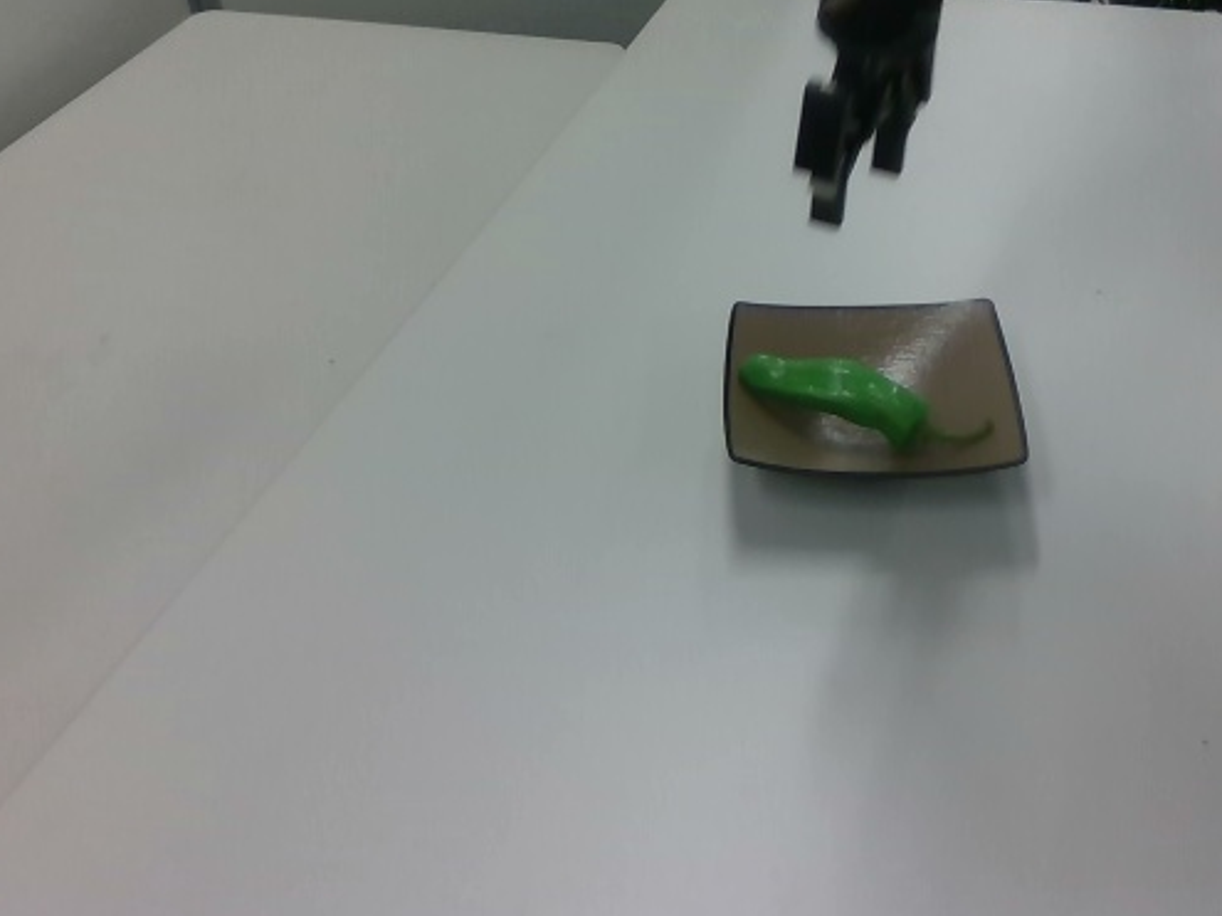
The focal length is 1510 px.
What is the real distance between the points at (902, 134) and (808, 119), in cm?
12.6
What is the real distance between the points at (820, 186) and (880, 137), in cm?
9.8
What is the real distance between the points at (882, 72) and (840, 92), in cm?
5.4
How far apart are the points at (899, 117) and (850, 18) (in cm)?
12.5
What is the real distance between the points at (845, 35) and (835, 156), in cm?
7.3
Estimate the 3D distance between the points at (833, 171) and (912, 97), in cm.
10.2
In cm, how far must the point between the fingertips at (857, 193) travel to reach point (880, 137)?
4.9
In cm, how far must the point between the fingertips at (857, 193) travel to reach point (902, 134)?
5.3
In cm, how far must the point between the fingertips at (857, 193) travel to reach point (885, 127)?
5.3
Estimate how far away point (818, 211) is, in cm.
96.6
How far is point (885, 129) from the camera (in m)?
1.023
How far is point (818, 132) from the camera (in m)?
0.917
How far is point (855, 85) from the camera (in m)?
0.921
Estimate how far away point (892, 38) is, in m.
0.905
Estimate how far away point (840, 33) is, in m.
0.916
